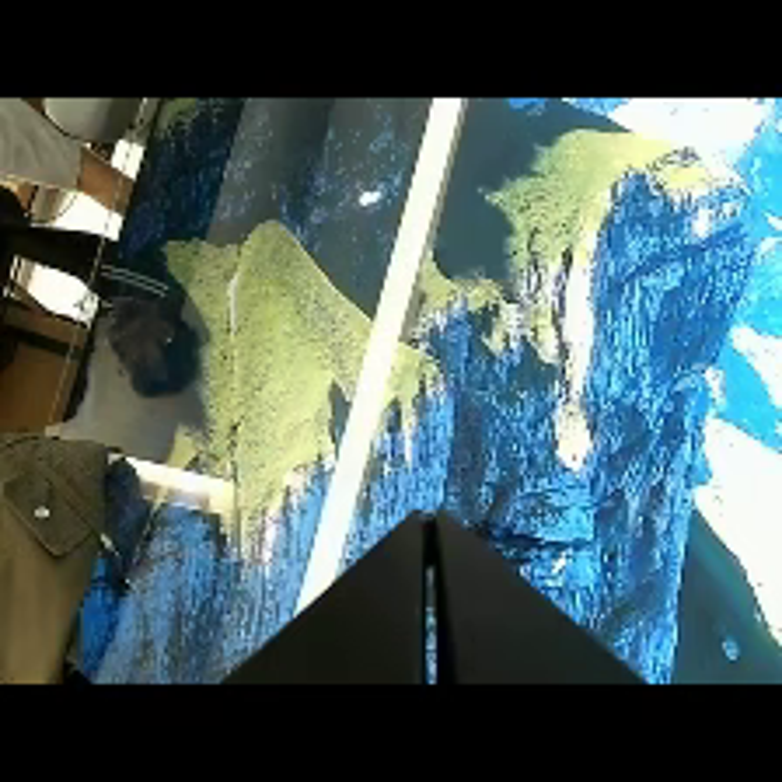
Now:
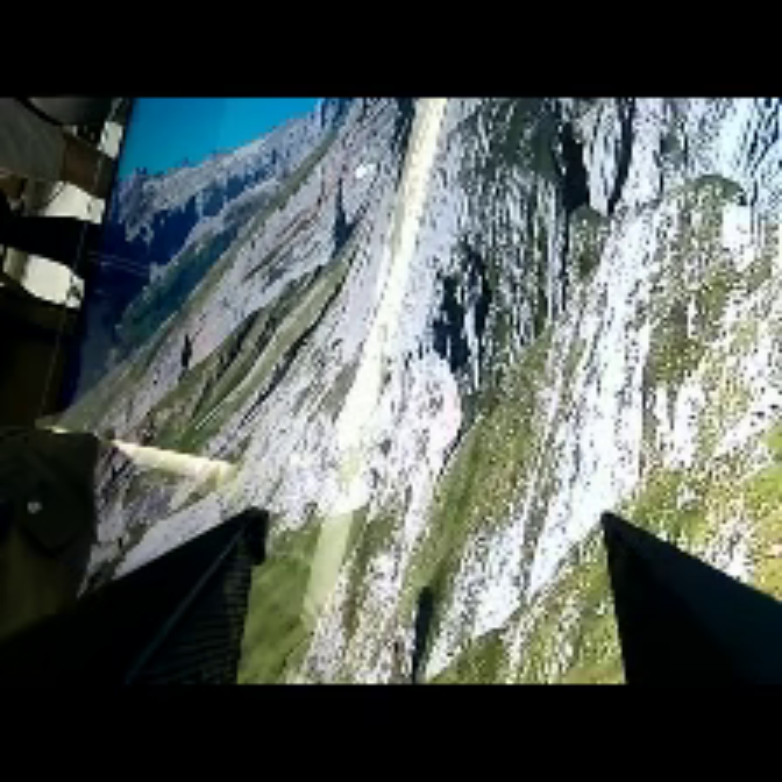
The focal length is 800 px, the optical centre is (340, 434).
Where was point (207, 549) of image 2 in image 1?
on the gripper
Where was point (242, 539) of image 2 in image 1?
on the gripper
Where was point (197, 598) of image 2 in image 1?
on the gripper
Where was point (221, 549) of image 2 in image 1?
on the gripper
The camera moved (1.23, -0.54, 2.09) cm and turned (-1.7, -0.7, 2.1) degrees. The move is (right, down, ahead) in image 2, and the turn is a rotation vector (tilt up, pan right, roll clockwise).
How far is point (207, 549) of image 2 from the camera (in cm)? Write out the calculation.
Match in image 1: it moves with the camera, so can't triangulate
Depth ≈ 14.3 cm
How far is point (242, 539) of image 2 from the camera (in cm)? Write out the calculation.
Match in image 1: it moves with the camera, so can't triangulate
Depth ≈ 15.2 cm
